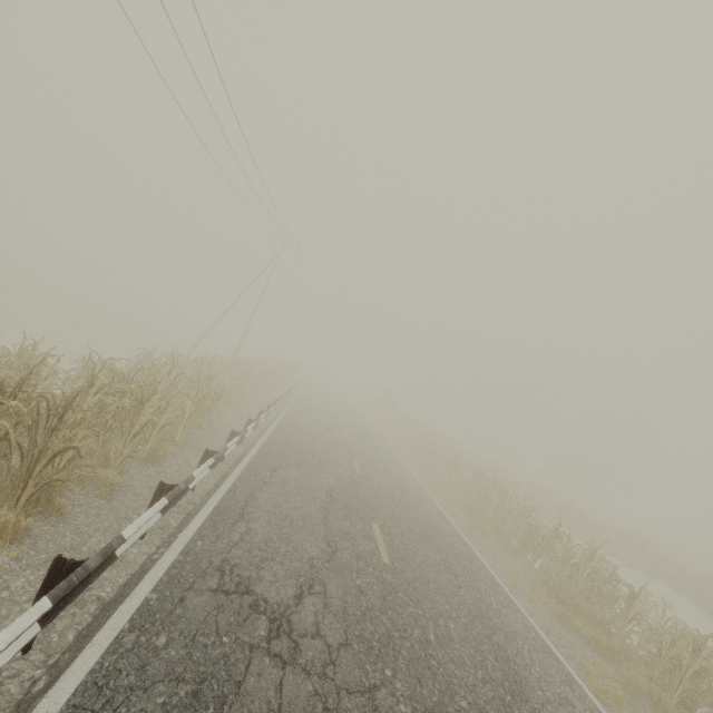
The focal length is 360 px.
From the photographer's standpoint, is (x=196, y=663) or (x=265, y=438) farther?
(x=265, y=438)

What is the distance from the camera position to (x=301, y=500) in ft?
27.7

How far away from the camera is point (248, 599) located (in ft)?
15.3

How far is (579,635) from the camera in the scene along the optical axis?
28.0 feet

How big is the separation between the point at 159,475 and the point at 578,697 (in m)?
8.35

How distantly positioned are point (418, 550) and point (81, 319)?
27323 millimetres

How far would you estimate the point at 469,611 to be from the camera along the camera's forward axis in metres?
6.81

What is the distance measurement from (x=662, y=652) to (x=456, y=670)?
6.80 m

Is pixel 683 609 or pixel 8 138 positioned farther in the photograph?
pixel 8 138

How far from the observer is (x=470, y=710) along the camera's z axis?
14.4ft

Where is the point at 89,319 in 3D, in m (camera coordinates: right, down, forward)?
(-19.52, -2.73, 26.08)

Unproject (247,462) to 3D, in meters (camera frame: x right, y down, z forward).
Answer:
(-2.91, 2.85, 9.55)

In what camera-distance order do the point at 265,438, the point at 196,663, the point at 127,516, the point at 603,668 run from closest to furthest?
the point at 196,663
the point at 127,516
the point at 603,668
the point at 265,438

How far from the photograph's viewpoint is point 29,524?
4406 millimetres

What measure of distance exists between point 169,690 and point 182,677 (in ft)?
0.50

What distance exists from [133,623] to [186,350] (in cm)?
3165

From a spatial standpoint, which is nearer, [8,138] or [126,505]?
[126,505]

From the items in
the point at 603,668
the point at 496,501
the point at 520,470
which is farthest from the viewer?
the point at 520,470

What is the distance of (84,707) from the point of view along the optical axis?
284 centimetres

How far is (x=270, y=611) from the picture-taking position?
4.61m

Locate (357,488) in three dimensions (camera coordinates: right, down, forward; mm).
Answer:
(17, 4111, 11102)

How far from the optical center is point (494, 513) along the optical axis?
14.3 meters
